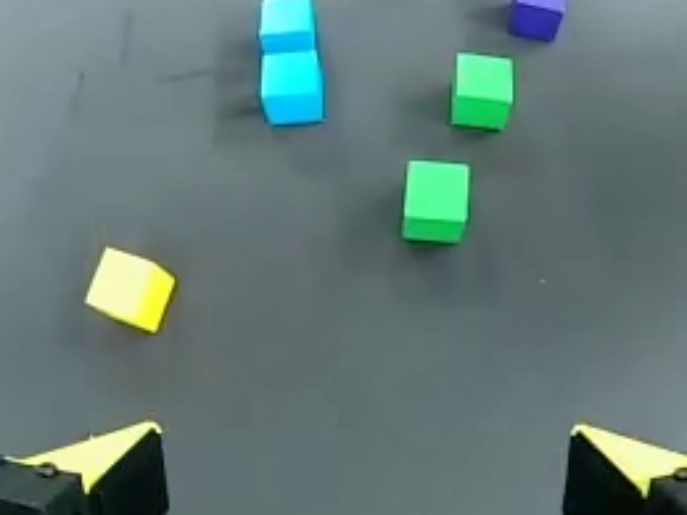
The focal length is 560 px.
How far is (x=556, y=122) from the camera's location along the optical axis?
0.991ft

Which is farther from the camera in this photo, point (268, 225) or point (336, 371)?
point (268, 225)

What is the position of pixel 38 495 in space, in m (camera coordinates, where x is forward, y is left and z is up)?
(0.068, 0.045, -0.035)

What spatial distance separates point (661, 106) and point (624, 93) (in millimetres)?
27

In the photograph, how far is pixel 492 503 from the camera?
0.24 meters

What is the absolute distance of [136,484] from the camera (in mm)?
97

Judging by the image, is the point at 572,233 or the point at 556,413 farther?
the point at 572,233

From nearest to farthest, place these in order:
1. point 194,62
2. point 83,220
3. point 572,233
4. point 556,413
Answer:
1. point 556,413
2. point 572,233
3. point 83,220
4. point 194,62

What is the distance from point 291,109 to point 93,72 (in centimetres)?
15.6

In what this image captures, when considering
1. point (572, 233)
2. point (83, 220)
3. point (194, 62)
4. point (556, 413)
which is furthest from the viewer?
point (194, 62)

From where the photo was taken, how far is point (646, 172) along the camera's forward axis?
288 millimetres

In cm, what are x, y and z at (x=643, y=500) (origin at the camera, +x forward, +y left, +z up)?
(7.1, -4.6, -3.8)

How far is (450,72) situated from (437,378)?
0.589 ft

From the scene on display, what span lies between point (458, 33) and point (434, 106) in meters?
0.06

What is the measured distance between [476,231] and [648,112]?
143mm

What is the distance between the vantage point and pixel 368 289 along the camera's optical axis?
0.28 metres

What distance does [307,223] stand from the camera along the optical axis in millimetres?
293

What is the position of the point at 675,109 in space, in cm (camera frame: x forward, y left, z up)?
(30.0, -21.1, 9.2)

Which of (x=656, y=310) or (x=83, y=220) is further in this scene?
(x=83, y=220)

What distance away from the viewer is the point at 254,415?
263 mm

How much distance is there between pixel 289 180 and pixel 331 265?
54 mm

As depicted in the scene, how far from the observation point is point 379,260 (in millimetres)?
284

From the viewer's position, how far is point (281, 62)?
0.958 ft
